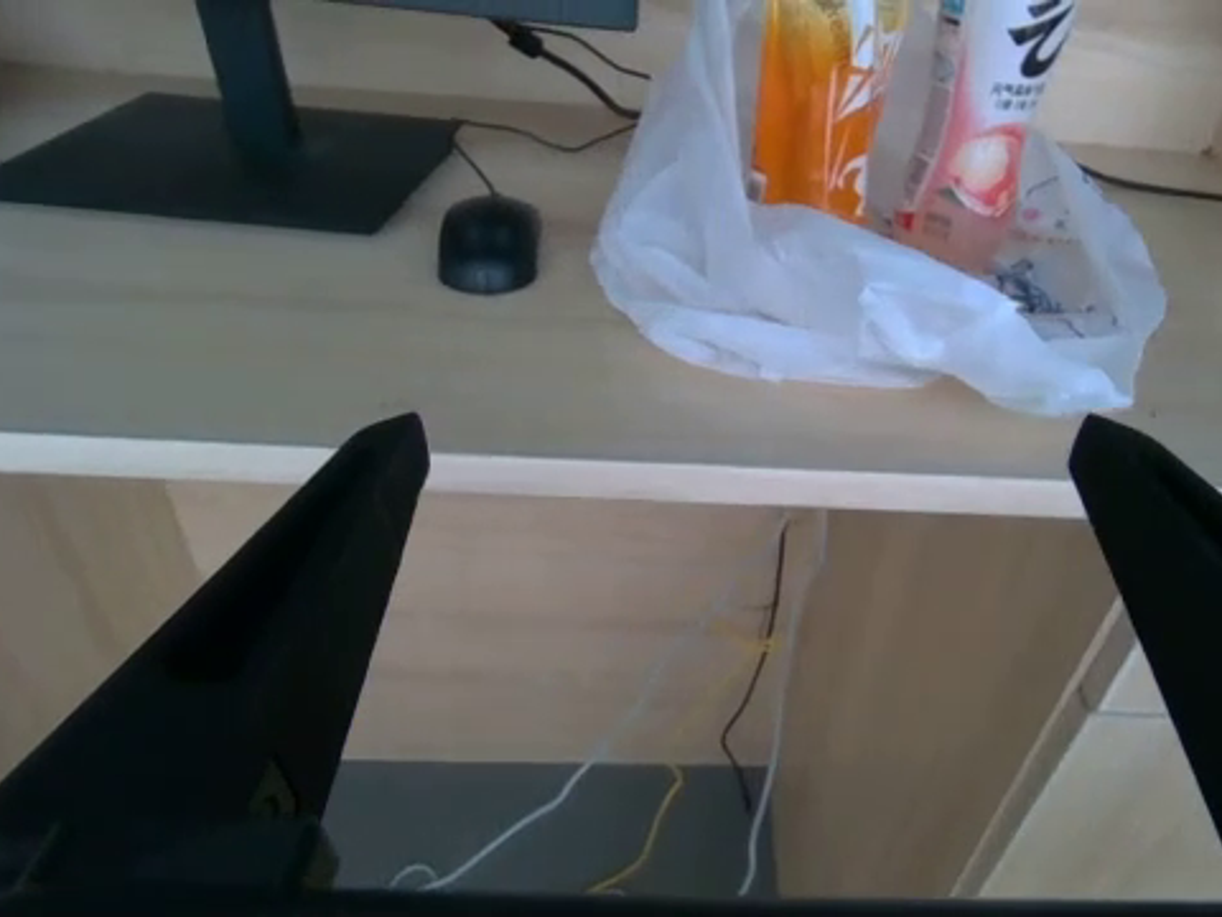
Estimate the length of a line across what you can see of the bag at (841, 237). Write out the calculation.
Real span ≈ 27.7 cm
Edges: (634, 140), (1134, 374)
Apparent span = √((1134 − 634)² + (374 − 140)²) = 552 px
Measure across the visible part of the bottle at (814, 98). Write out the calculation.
Real span ≈ 6.0 cm
Edges: (759, 87), (879, 111)
Apparent span = √((879 − 759)² + (111 − 87)²) = 122 px
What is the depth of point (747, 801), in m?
1.133
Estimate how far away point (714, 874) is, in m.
1.075
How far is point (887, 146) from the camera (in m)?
0.496
